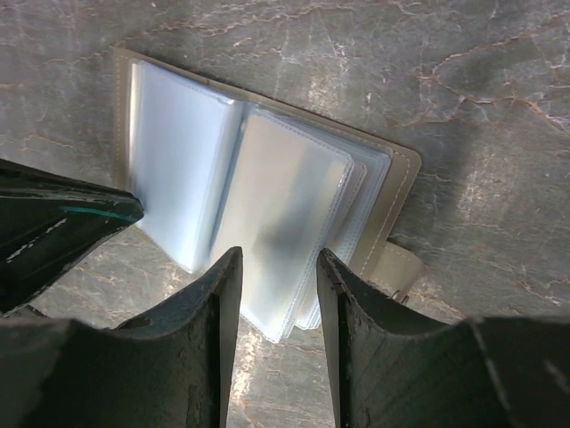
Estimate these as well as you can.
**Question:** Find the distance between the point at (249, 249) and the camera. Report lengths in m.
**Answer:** Its depth is about 0.172 metres.

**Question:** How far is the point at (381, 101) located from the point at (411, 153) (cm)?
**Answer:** Around 2.4 centimetres, point to point.

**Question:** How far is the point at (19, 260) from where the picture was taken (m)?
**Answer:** 0.160 metres or so.

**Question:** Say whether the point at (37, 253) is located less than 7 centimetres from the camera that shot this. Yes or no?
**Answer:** no

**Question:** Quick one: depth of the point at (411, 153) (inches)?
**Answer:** Its depth is about 5.5 inches.

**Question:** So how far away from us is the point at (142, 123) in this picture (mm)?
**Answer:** Depth: 181 millimetres.

